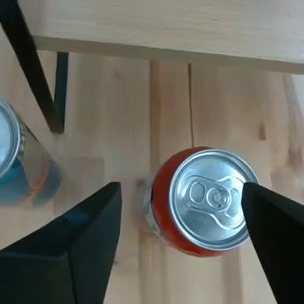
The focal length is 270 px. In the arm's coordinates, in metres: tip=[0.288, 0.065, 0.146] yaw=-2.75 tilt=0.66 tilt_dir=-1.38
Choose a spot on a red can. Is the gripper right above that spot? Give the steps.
Red can: pixel (204, 211)
Where the gripper would land: (171, 203)
Error right in the image ≈ 0.019 m
Error up in the image ≈ -0.004 m
Image right, in the arm's axes = (cos(yaw), sin(yaw)) = (cos(-2.75), sin(-2.75)) = (-0.924, -0.382)
Image up, in the arm's axes = (-sin(yaw), cos(yaw)) = (0.382, -0.924)
Move = error right × image right + error up × image up = 0.019 × (-0.924, -0.382) + (-0.004) × (0.382, -0.924) = (-0.019, -0.004) m
Goal = tip + move = (0.288, 0.065) + (-0.019, -0.004) = (0.269, 0.061) m
Distance to move = √((-0.019)² + (-0.004)²) = 0.019 m
Lined up (within 0.02 m)? 0.019 < 0.02, so yes
